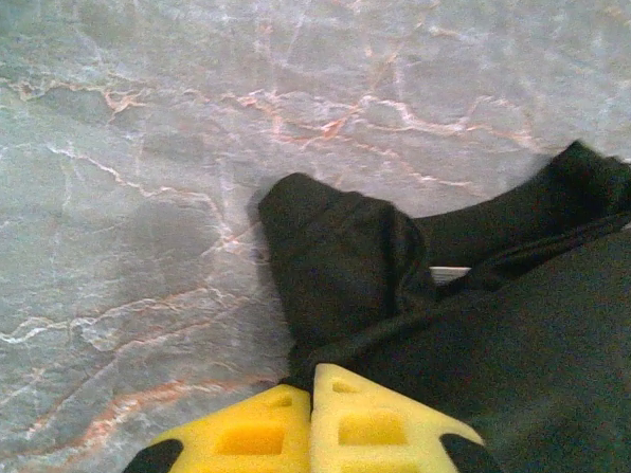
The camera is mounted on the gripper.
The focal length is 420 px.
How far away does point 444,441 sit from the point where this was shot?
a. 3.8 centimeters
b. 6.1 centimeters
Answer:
b
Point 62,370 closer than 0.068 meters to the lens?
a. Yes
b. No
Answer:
b
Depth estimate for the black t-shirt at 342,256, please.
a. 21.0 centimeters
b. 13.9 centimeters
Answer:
b
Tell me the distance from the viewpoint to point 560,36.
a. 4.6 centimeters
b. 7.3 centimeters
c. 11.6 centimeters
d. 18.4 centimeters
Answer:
d
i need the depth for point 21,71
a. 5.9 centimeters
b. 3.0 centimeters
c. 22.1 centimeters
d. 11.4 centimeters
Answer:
d
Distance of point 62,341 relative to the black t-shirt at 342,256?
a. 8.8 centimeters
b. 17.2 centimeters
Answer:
a
